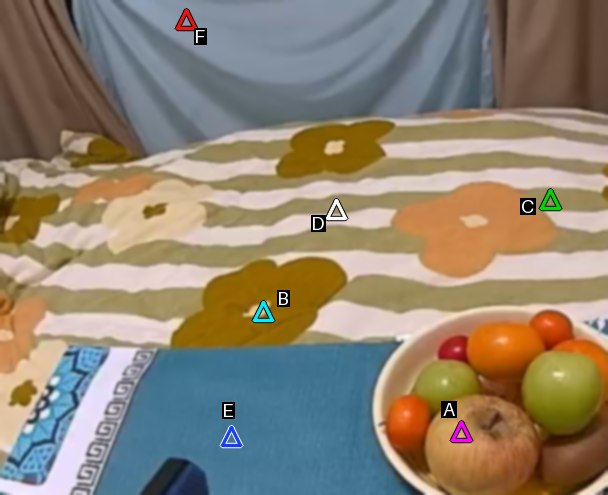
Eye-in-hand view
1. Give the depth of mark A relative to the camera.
30.0 cm
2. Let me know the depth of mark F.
159.6 cm
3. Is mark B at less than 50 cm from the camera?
No
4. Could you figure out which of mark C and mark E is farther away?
Mark C
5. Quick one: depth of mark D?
106.3 cm
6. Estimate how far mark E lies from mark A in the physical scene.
21.3 cm
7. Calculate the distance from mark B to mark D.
29.4 cm
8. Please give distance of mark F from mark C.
125.4 cm
